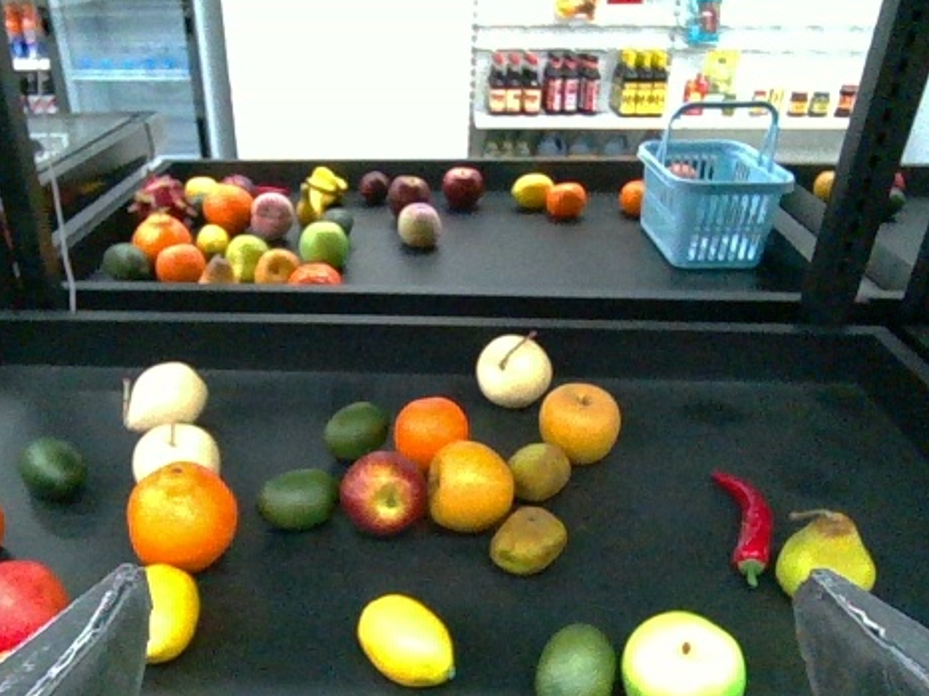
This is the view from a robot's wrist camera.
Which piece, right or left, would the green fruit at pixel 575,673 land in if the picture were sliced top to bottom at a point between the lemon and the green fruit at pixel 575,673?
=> right
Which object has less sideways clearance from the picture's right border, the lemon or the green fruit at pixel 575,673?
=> the green fruit
